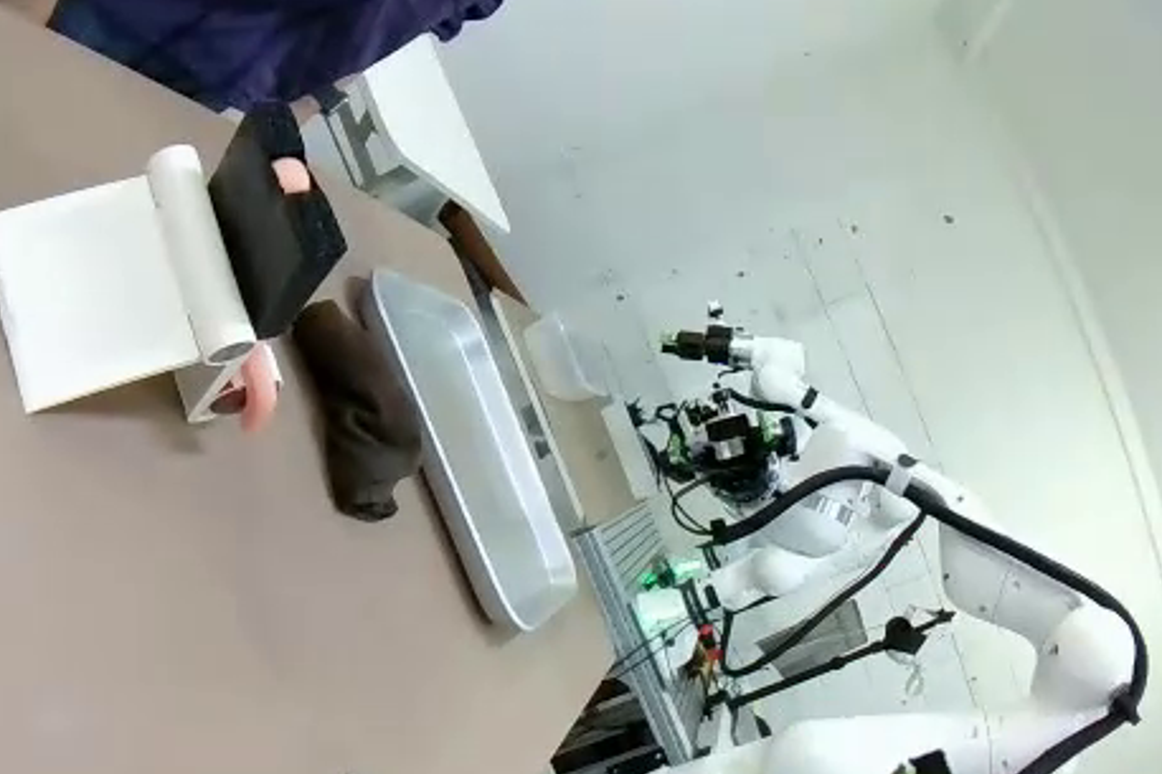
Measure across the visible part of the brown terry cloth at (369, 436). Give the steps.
Real size ≈ 16.5 cm
Opposite edges: (336, 305), (390, 517)
Size in the image = √((390 - 336)² + (517 - 305)²) = 219 px
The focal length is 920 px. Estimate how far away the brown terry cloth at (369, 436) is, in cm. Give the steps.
Distance = focal length × real size / size in the image = 920 × 16.5 / 219 = 69.3 cm
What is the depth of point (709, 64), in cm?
316.6
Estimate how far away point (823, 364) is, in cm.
356.1
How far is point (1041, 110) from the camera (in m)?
2.831
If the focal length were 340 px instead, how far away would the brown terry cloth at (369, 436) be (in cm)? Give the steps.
Distance = focal length × real size / size in the image = 340 × 16.5 / 219 = 25.6 cm
